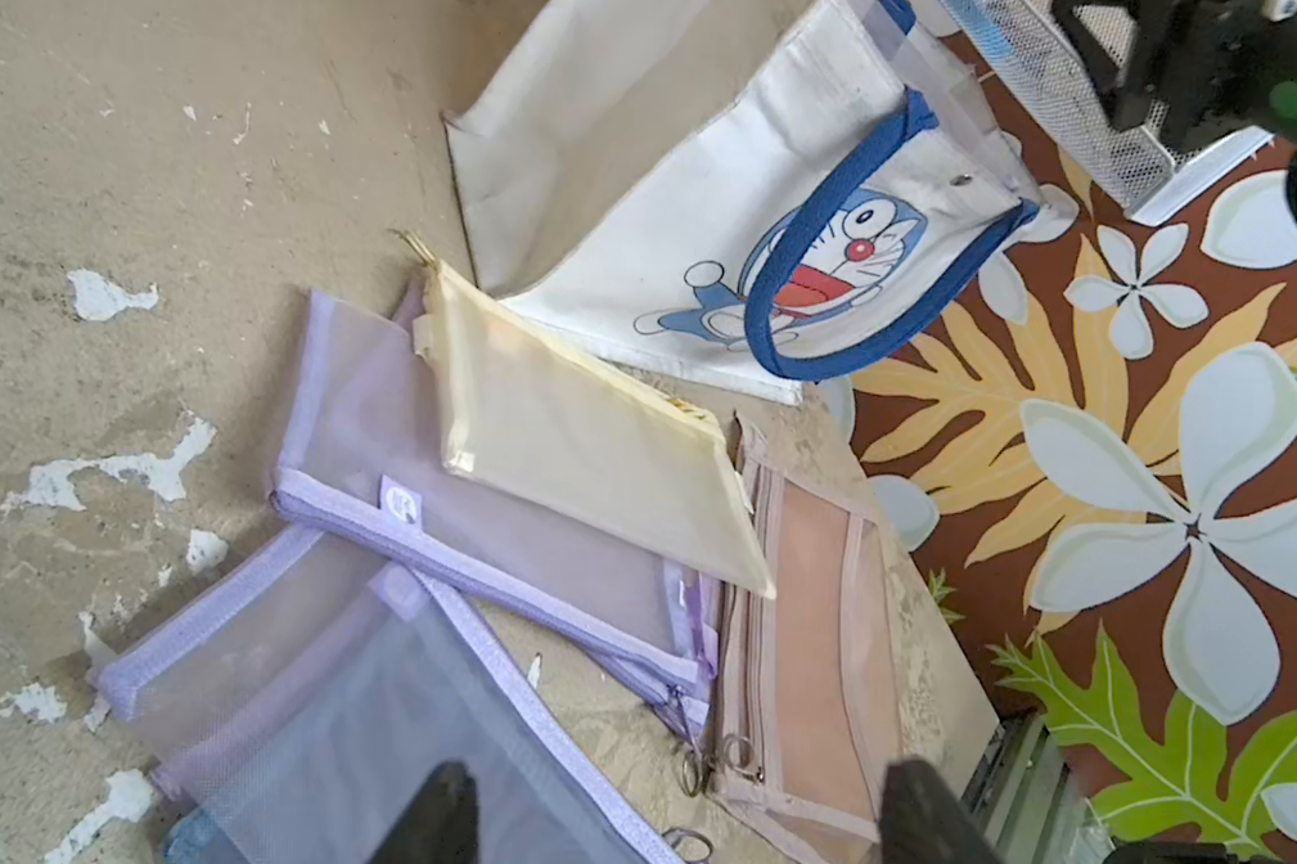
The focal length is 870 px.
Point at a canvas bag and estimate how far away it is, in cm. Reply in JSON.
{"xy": [726, 143], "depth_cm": 41.9}
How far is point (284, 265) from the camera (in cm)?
38.7
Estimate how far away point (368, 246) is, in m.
0.432
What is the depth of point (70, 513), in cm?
27.0
